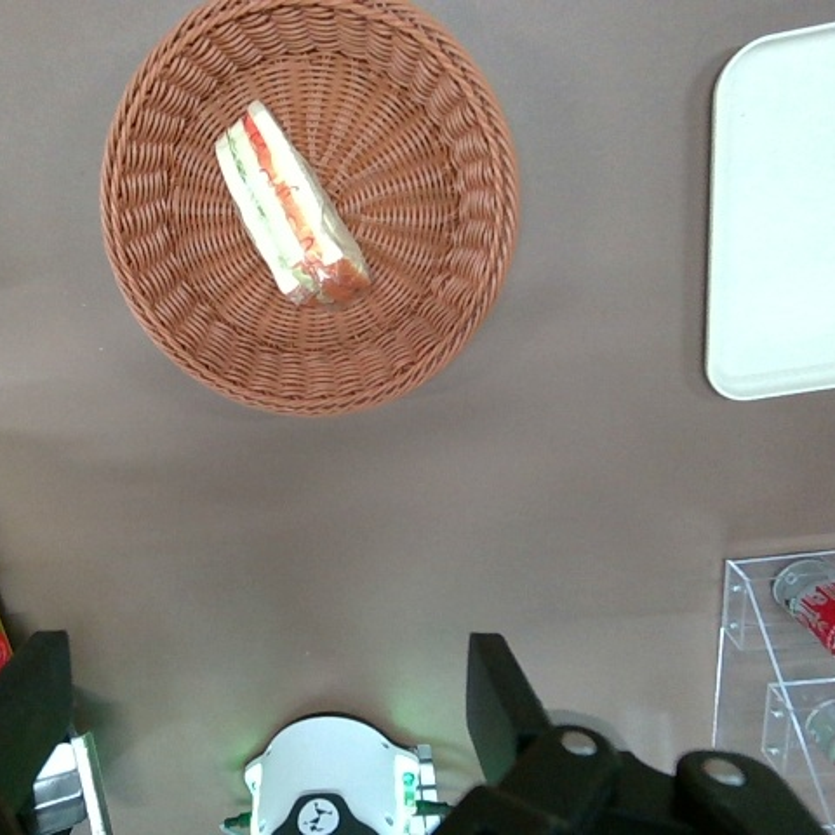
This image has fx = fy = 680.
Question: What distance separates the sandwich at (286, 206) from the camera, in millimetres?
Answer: Estimated at 430 millimetres.

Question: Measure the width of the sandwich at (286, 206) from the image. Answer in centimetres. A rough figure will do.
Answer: Close to 6 centimetres.

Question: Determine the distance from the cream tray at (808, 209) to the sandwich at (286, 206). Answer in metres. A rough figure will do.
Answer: approx 0.39 metres

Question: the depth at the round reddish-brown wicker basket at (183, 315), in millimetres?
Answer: The round reddish-brown wicker basket at (183, 315) sits about 529 millimetres away.

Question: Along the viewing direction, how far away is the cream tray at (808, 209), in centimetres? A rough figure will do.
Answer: Depth: 50 centimetres.

